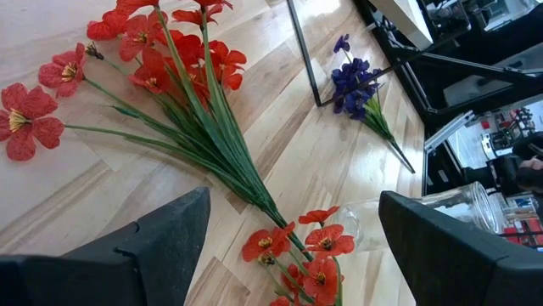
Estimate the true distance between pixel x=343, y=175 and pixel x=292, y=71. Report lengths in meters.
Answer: 0.151 m
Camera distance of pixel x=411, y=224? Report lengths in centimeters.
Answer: 8.7 cm
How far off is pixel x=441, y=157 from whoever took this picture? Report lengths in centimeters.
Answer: 78.9 cm
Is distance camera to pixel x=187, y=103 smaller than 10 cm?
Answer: no
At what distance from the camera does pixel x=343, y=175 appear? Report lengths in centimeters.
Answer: 36.5 cm
